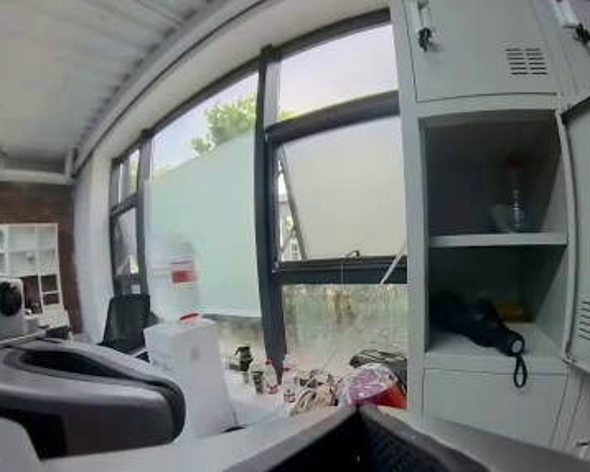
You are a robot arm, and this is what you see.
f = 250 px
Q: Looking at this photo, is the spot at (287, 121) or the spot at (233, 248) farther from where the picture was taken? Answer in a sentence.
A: I'd go with the spot at (233, 248).
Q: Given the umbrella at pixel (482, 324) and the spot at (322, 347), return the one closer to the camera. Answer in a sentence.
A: The closer one is the umbrella at pixel (482, 324).
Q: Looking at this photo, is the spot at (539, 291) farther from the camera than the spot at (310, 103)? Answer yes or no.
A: No.
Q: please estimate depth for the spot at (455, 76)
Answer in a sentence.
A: The spot at (455, 76) sits about 35.5 cm away.
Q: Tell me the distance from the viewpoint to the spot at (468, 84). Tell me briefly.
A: Looks like 34.2 cm.
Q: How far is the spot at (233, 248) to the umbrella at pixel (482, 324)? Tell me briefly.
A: Best guess: 159.6 cm.
